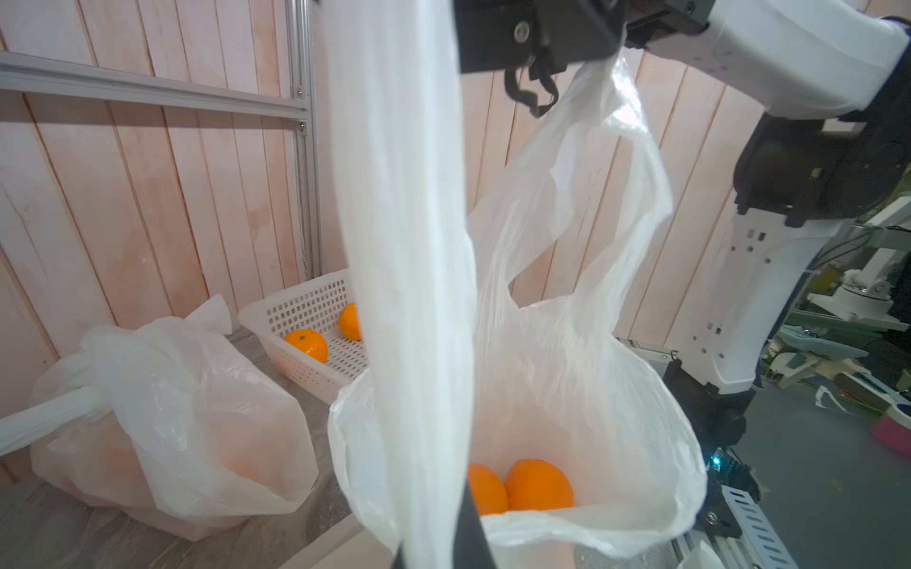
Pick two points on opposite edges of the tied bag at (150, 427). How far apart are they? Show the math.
Real size ≈ 19.2 cm
Endpoints: (124, 329), (179, 535)
Apparent size = sqrt((179 - 124)^2 + (535 - 329)^2) = 213 px
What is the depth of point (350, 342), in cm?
60.5
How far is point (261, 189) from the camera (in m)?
0.631
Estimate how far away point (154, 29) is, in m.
0.419
